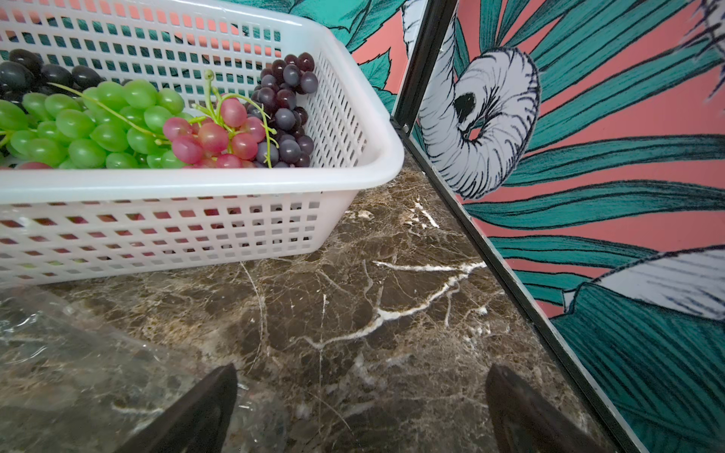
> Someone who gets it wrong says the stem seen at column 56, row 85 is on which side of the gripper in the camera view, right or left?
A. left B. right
B. right
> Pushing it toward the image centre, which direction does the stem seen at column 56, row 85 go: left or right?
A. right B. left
A. right
